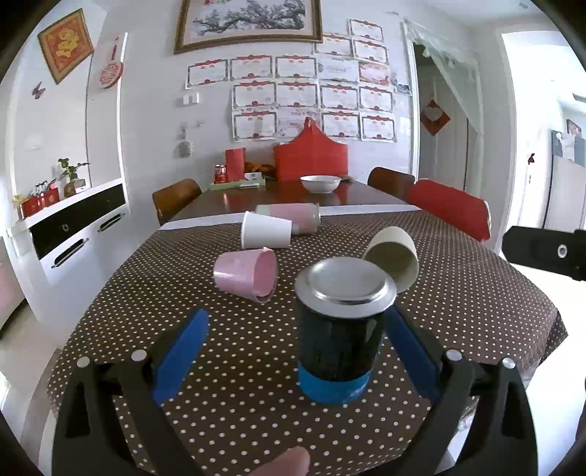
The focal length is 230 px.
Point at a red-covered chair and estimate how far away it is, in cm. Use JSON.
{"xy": [451, 211], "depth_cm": 65.4}
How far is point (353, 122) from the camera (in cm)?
131.0
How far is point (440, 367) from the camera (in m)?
0.058
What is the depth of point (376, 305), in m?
0.116
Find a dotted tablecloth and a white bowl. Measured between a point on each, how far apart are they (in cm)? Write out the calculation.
Dotted tablecloth: at (238, 385), depth: about 17.4 cm
White bowl: at (319, 183), depth: about 85.4 cm
Gap across the image: about 39.7 cm
Depth gap = 85.4 - 17.4 = 68.0 cm
Distance = sqrt(gap across the image^2 + depth gap^2) = sqrt(39.7^2 + 68.0^2) = 78.7 cm
